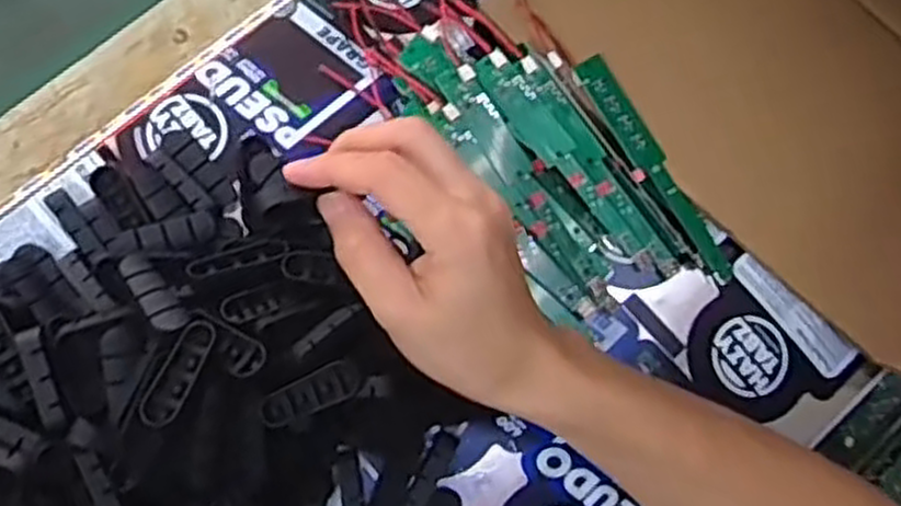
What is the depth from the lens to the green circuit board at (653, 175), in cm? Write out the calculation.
Edges: (587, 60), (721, 280)
Real span across the view ~ 14.1 cm
Apparent span = sqrt((721 - 587)**2 + (280 - 60)**2) = 258 px
Focal length ~ 870 px
Distance from the camera = focal length * real span / apparent span = 870 * 14.1 / 258 = 47.5 cm
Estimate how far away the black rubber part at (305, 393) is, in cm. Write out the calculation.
Edges: (261, 417), (359, 372)
Real span across the view ~ 4.9 cm
Apparent span = sqrt((359 - 261)**2 + (417 - 372)**2) = 108 px
Distance from the camera = focal length * real span / apparent span = 870 * 4.9 / 108 = 39.5 cm
